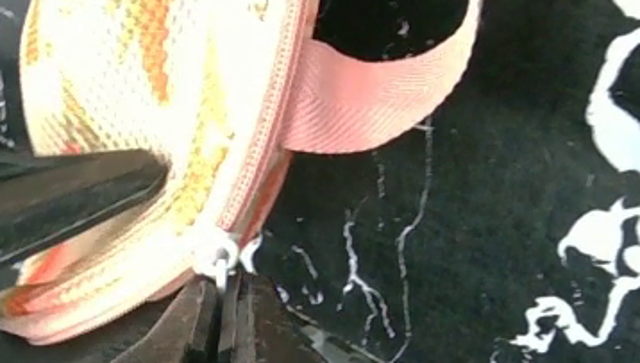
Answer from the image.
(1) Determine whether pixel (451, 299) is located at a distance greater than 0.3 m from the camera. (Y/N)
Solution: N
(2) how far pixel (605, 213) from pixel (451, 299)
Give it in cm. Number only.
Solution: 5.8
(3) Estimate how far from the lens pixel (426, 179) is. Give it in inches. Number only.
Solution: 9.0
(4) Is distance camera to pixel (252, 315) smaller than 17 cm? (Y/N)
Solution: Y
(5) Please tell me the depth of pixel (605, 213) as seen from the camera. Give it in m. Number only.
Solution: 0.198
